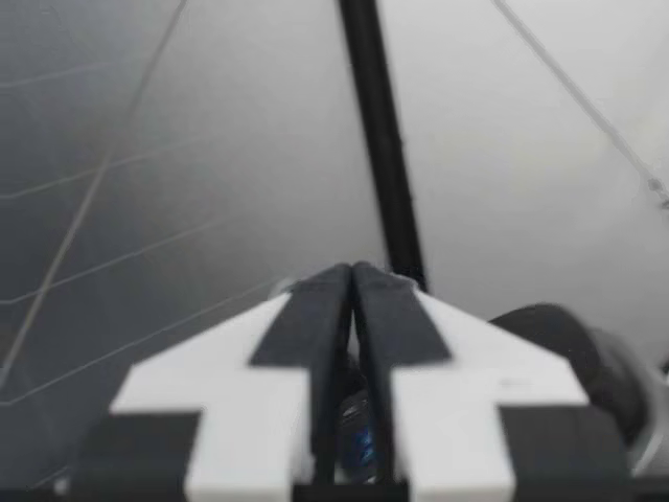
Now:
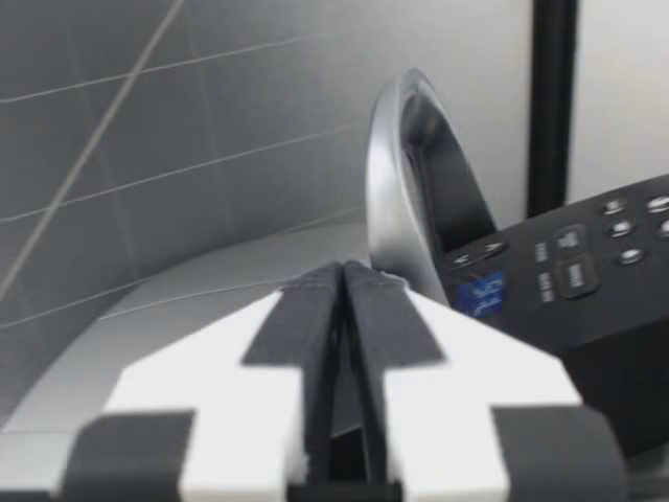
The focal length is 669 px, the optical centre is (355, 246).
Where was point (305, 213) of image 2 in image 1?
hidden
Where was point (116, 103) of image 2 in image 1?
[34, 317]
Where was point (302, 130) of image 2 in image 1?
[201, 307]
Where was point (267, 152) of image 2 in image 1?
[172, 332]
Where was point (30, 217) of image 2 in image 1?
out of view
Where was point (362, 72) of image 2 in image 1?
[246, 251]
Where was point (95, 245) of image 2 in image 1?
[23, 445]
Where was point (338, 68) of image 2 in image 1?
[225, 251]
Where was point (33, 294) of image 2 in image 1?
out of view
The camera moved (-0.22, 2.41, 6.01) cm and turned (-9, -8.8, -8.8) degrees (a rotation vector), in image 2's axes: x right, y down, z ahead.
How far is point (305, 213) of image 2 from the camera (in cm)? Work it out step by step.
Match in image 1: hidden, so can't triangulate
Estimated depth: about 36.8 cm
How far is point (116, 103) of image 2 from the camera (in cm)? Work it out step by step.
Match in image 1: (34, 317)
Lens distortion: small
Without the rotation = (34, 317) rotated by (9, 8.8, 8.8) degrees = (153, 171)
Shift in y = 171 - 103 = 68 px
Pixels from centre = 171 - 246 = -75 px
Depth = (focal length * move down - pixels from centre * move ahead) / shift = (669 * 2.41 - (-75) * 6.01) / 68 = (1612.29 - (-450.75)) / 68 = 2063.04 / 68 = 30.3 cm
